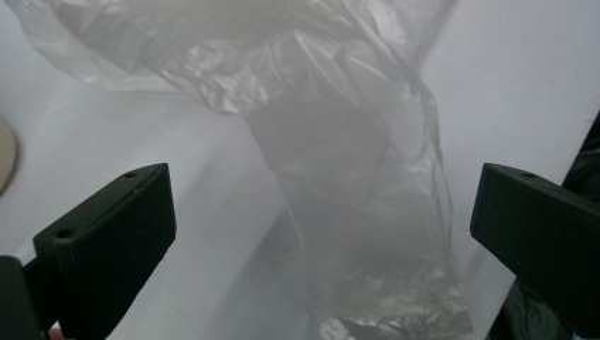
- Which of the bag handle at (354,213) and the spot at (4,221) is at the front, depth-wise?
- the bag handle at (354,213)
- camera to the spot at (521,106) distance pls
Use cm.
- Depth: 12.8 cm.
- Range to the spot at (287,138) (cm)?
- The spot at (287,138) sits about 13.9 cm away.
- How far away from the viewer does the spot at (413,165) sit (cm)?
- About 12.6 cm from the camera.
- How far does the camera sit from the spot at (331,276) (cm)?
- 11.8 cm or so.
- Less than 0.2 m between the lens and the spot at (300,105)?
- Yes.
